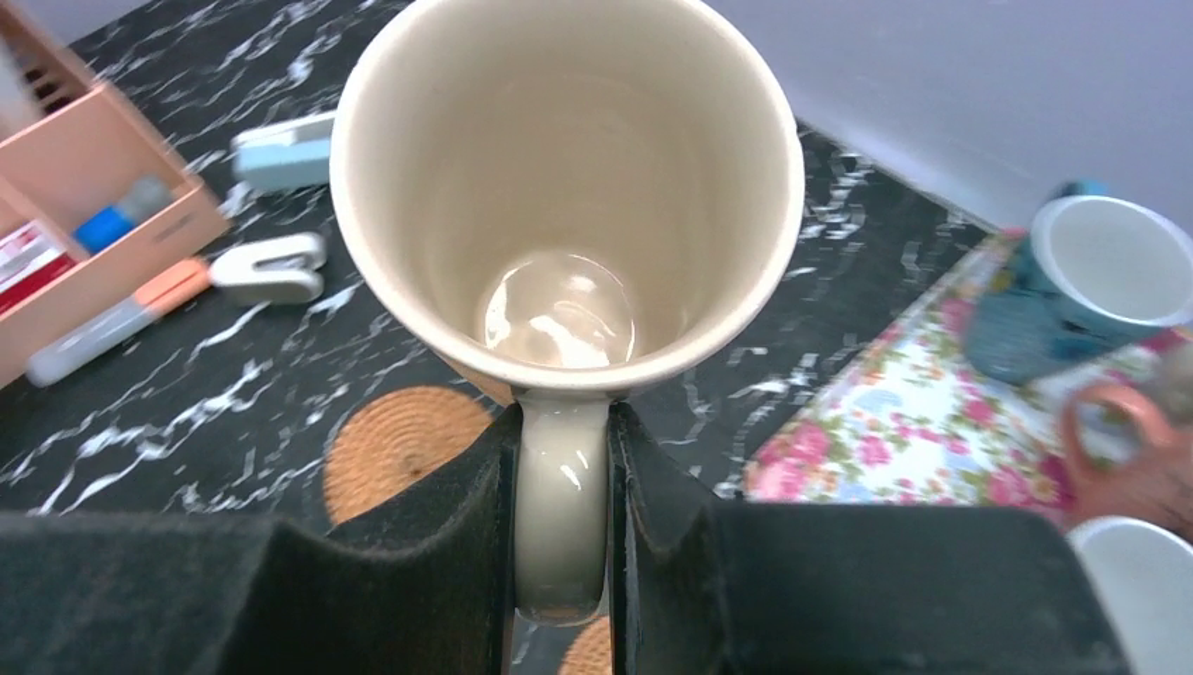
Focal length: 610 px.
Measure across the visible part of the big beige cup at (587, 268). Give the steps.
Physical span: about 7.8 cm
Opposite edges: (428, 344), (803, 167)
Span in pixels = sqrt((803 - 428)^2 + (344 - 167)^2) = 415 px
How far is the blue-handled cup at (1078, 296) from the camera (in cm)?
32.4
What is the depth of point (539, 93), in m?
0.14
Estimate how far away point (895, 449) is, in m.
0.37
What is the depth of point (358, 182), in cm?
11.3
